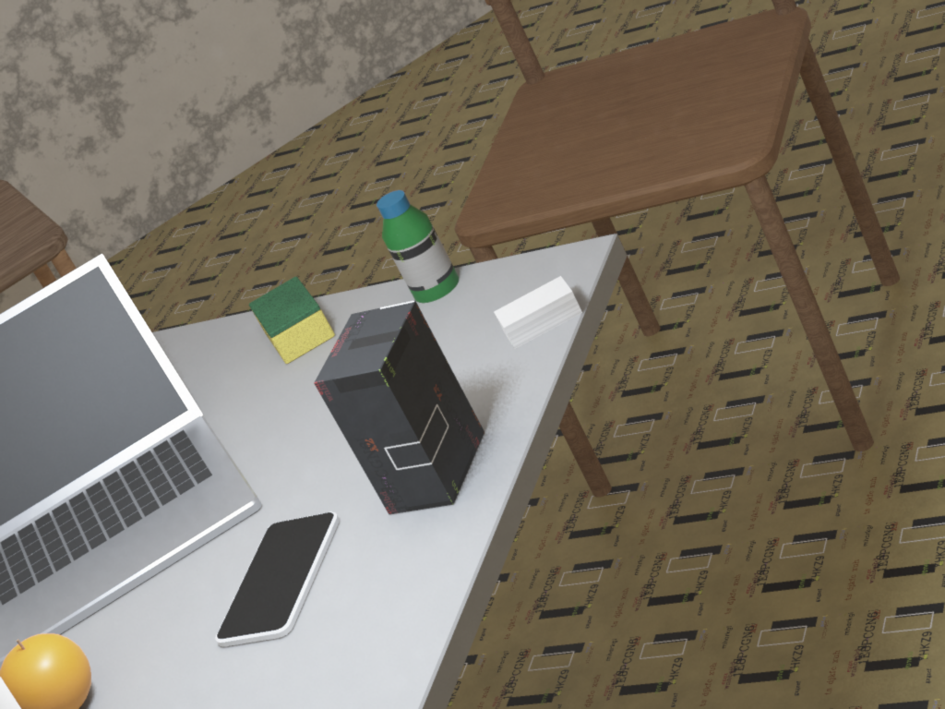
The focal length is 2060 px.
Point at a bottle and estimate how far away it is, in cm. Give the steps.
Position in the image: (416, 248)
Edge pixels: (388, 193), (440, 297)
Apparent size = √((440 - 388)² + (297 - 193)²) = 116 px
Actual size ≈ 11.6 cm
Depth = focal length · actual size / apparent size = 2060 · 11.6 / 116 = 206.0 cm
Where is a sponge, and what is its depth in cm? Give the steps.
Position in the image: (292, 319)
Edge pixels: (266, 334), (317, 304)
Apparent size = √((317 - 266)² + (334 - 304)²) = 59 px
Actual size ≈ 5.9 cm
Depth = focal length · actual size / apparent size = 2060 · 5.9 / 59 = 206.0 cm
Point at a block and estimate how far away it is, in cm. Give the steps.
Position in the image: (538, 312)
Edge pixels: (503, 330), (572, 293)
Apparent size = √((572 - 503)² + (330 - 293)²) = 78 px
Actual size ≈ 7.2 cm
Depth = focal length · actual size / apparent size = 2060 · 7.2 / 78 = 190.2 cm
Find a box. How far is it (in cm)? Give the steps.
Position in the image: (400, 408)
Edge pixels: (351, 315), (450, 504)
Apparent size = √((450 - 351)² + (504 - 315)²) = 213 px
Actual size ≈ 18.1 cm
Depth = focal length · actual size / apparent size = 2060 · 18.1 / 213 = 175.1 cm
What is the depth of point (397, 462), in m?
1.73
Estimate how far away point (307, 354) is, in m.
2.07
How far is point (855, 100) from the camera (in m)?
3.51
